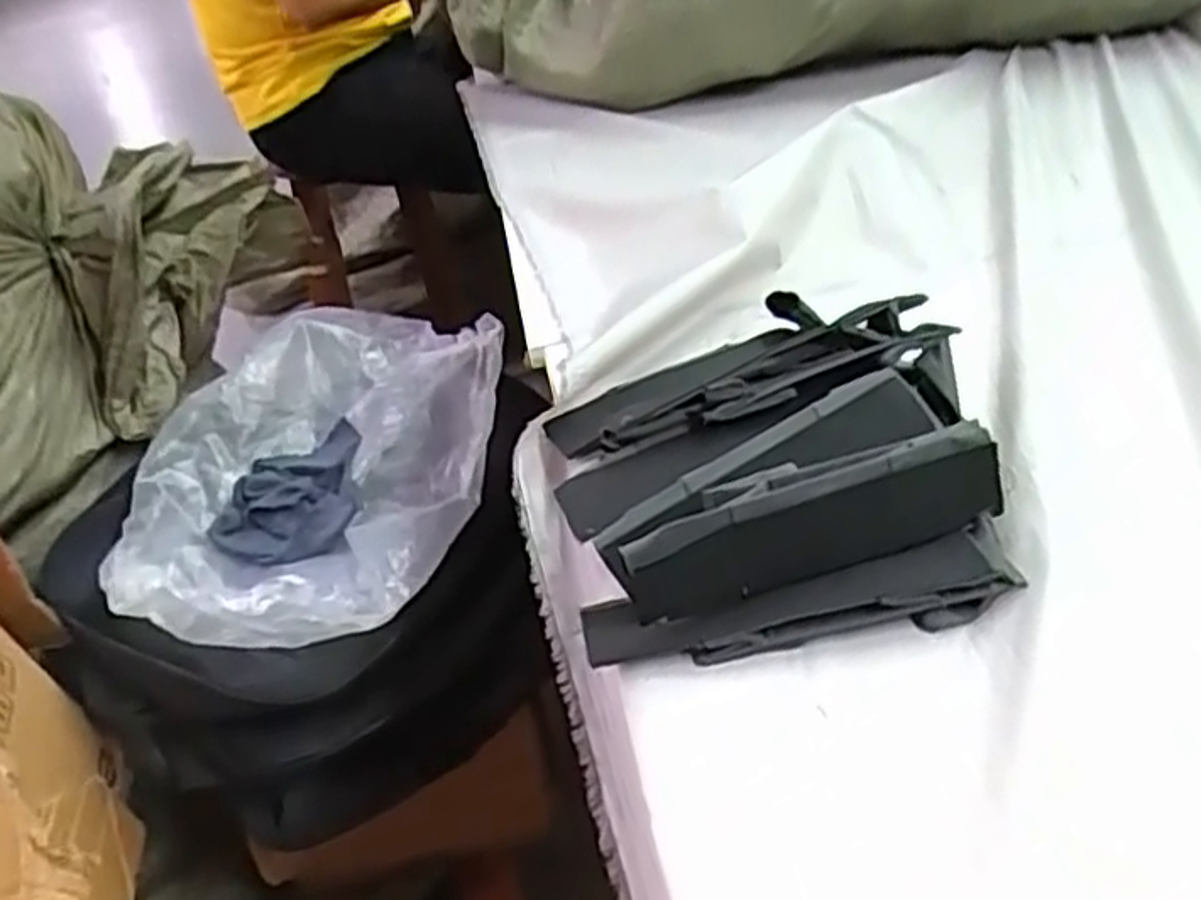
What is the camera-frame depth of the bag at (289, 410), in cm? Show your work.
Edges: (134, 479), (483, 477)
Physical span across the line of sight ≈ 33.6 cm
Span in pixels = √((483 − 134)² + (479 − 477)²) = 349 px
Focal length ≈ 1010 px
Depth = focal length × physical span / span in pixels = 1010 × 33.6 / 349 = 97.2 cm
